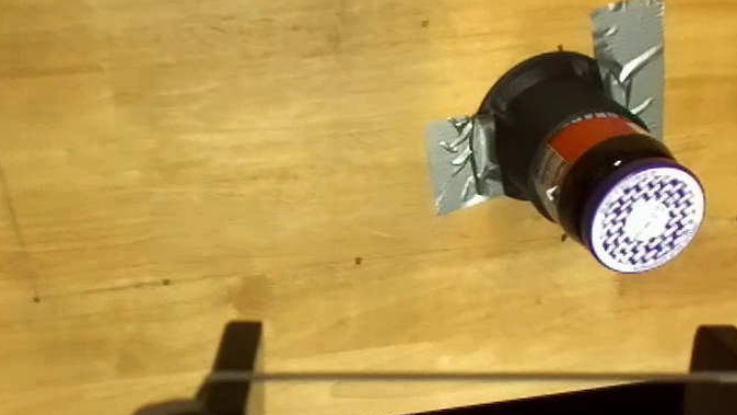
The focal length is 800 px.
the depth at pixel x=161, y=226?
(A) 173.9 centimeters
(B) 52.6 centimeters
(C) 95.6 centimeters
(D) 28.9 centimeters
(B) 52.6 centimeters
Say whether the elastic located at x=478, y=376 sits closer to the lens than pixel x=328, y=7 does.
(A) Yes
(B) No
(B) No
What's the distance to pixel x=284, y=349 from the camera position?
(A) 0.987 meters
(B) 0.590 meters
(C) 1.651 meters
(B) 0.590 meters
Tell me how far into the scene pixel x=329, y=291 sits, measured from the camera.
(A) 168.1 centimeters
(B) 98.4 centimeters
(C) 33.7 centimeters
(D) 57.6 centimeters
(D) 57.6 centimeters
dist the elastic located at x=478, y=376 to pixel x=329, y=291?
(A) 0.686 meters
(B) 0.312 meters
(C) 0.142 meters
(C) 0.142 meters
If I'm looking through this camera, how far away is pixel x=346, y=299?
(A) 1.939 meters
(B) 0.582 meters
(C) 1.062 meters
(B) 0.582 meters
